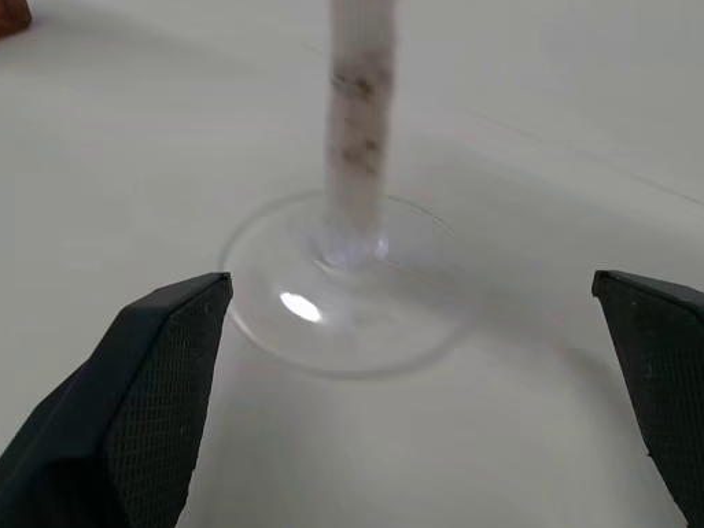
Query: Point to the stem, then give the depth in centimetres.
Result: <360, 103>, 11.9 centimeters
